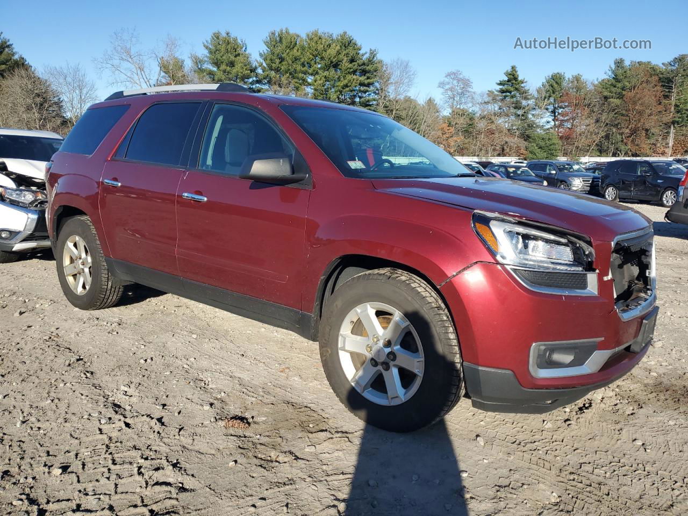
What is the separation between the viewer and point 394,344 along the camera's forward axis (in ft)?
8.78

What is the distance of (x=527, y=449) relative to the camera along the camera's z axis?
8.84ft

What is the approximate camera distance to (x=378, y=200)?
9.07 ft

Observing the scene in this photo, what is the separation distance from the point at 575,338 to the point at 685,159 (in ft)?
132

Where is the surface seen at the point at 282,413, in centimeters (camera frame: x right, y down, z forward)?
(-36, 92, 300)

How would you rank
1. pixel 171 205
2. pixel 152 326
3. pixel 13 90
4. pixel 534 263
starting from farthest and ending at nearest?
pixel 13 90
pixel 152 326
pixel 171 205
pixel 534 263

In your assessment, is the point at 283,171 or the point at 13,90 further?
the point at 13,90

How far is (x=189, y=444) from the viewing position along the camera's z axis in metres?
2.65

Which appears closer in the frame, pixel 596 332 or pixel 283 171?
pixel 596 332

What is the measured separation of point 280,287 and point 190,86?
6.80ft

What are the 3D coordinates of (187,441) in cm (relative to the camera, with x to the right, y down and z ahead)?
(-82, 97, 268)

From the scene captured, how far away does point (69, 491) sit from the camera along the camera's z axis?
88.7 inches

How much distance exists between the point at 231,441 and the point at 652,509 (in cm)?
201

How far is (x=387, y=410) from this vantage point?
2730mm

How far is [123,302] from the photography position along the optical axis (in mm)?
5105

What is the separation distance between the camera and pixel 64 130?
1352 inches

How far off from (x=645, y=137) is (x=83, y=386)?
6664 cm

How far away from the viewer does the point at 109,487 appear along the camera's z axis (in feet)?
7.48

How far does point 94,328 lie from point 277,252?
7.20 feet

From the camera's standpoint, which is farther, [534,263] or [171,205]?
[171,205]

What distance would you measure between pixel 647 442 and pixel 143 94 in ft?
14.9

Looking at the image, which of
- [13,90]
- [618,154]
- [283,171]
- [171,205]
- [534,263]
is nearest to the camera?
[534,263]

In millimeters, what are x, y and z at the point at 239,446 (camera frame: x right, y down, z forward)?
(-543, 982, 2639)
